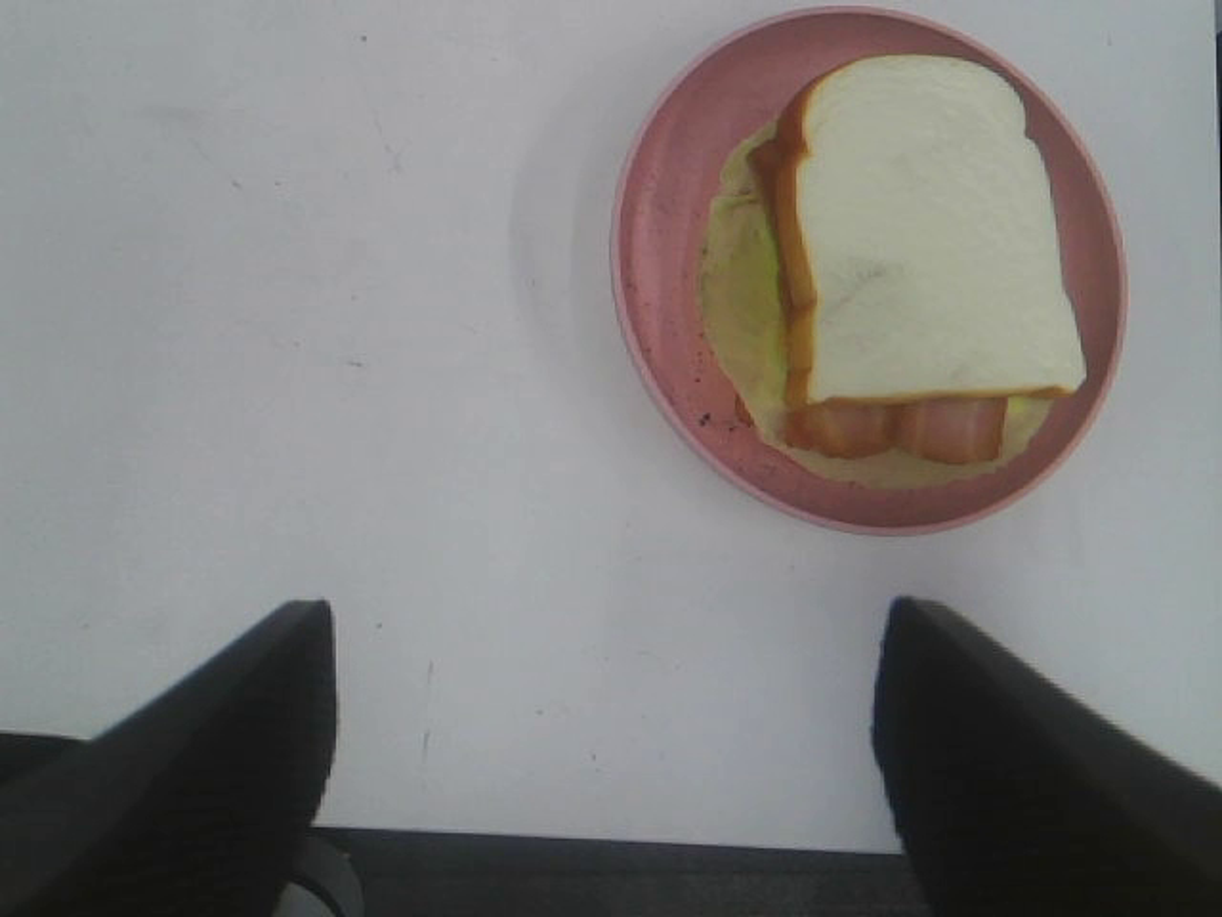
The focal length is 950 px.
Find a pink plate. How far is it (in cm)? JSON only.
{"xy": [659, 249], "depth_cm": 37.7}
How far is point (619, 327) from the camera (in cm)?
38.0
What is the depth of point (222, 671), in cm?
9.6
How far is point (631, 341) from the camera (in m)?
0.35
